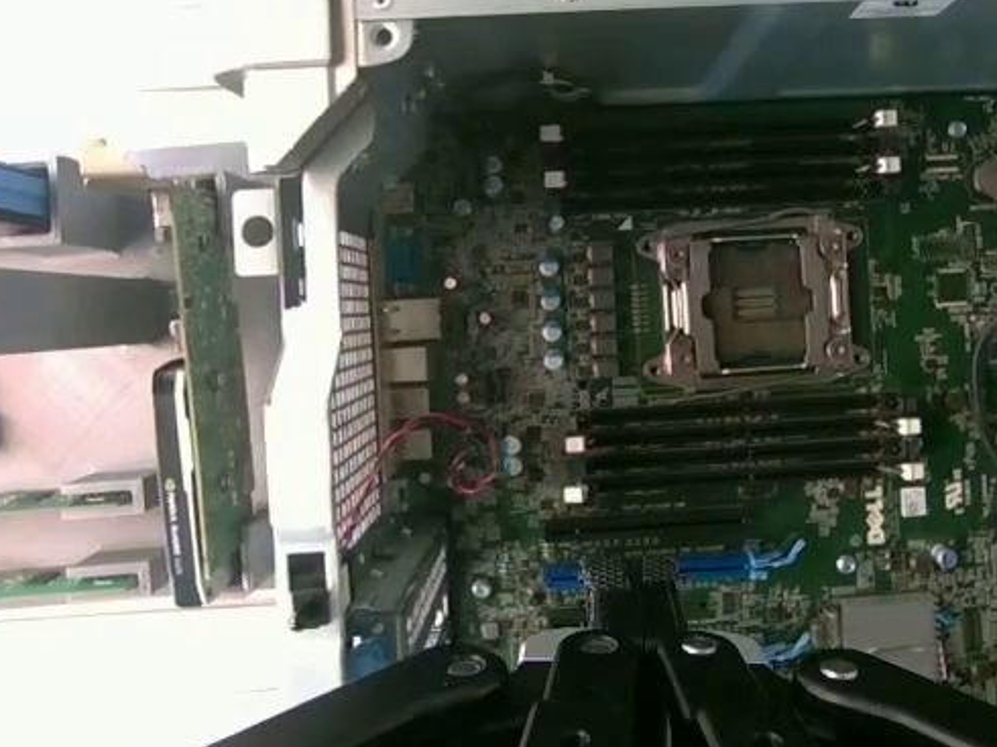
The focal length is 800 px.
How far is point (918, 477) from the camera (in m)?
0.347
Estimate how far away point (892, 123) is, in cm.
35.0
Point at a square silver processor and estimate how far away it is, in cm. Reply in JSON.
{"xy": [757, 290], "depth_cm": 36.1}
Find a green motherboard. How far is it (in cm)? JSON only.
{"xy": [784, 442], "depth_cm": 36.0}
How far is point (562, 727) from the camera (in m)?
0.084
